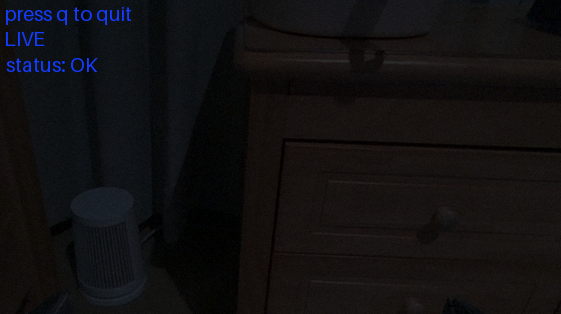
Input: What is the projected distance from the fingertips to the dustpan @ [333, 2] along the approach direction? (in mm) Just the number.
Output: 416
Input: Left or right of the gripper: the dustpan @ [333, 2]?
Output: right
